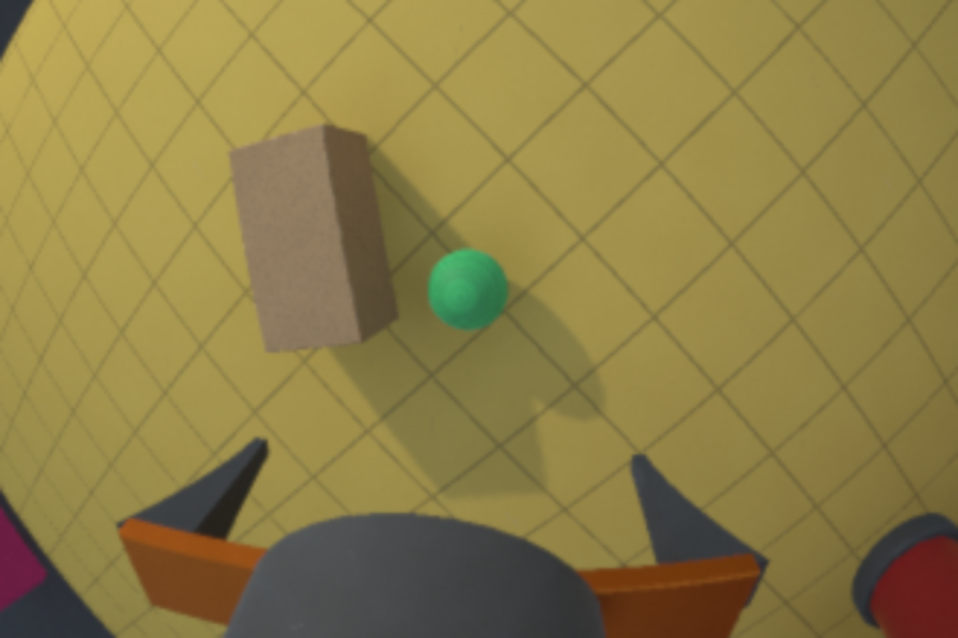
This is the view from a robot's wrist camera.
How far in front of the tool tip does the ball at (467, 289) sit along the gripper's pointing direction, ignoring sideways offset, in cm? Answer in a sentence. The gripper's remaining advance to be level with the ball at (467, 289) is 12.1 centimetres.
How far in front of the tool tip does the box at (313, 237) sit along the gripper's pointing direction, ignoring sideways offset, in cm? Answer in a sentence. The gripper's remaining advance to be level with the box at (313, 237) is 12.0 centimetres.
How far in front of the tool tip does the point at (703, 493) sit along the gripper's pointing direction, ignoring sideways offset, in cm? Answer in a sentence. The gripper's remaining advance to be level with the point at (703, 493) is 12.1 centimetres.
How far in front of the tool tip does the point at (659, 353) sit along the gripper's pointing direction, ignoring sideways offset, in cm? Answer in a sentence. The gripper's remaining advance to be level with the point at (659, 353) is 13.9 centimetres.
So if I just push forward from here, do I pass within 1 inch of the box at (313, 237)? No
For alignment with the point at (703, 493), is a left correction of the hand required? No
